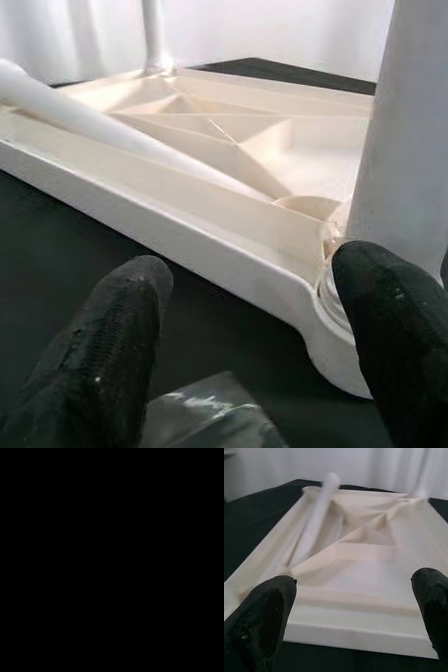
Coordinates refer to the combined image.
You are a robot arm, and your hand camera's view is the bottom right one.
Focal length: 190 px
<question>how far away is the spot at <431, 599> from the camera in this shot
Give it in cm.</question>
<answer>approx. 7.9 cm</answer>
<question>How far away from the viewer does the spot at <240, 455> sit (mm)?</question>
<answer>approx. 811 mm</answer>
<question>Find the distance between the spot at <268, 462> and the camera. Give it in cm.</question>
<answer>approx. 79.9 cm</answer>
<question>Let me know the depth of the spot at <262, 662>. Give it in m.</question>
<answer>approx. 0.067 m</answer>
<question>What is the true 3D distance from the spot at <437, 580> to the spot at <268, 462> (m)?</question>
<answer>approx. 0.897 m</answer>
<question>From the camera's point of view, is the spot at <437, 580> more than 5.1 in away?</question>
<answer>no</answer>
